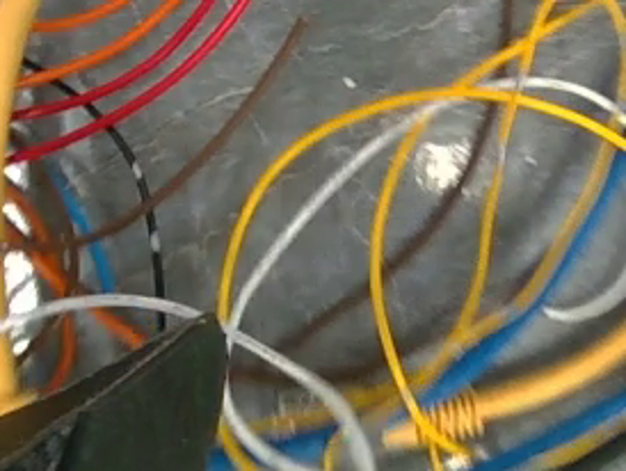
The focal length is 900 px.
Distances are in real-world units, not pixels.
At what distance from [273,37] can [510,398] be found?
0.091 metres

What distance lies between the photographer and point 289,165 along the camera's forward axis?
7.39 inches

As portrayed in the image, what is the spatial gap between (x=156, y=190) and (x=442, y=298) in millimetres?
64

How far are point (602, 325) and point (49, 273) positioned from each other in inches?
4.64

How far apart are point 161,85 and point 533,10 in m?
0.080

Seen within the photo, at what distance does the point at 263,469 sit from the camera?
0.188 m

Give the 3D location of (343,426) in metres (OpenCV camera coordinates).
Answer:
(0.007, 0.039, 0.185)

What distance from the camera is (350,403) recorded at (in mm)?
195

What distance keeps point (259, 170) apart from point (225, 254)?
1.9 cm

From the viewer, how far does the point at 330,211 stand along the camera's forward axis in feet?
0.626

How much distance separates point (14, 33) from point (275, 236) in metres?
0.063

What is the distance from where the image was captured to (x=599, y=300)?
0.654 ft

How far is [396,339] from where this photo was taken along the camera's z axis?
7.74 inches

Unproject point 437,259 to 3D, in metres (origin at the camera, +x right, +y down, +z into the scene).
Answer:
(0.027, 0.005, 0.195)

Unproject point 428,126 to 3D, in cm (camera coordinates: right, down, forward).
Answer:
(2.5, -2.3, 19.0)

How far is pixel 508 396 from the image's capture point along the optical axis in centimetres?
19.1

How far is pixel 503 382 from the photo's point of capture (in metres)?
0.199

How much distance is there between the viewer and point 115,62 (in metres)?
0.179
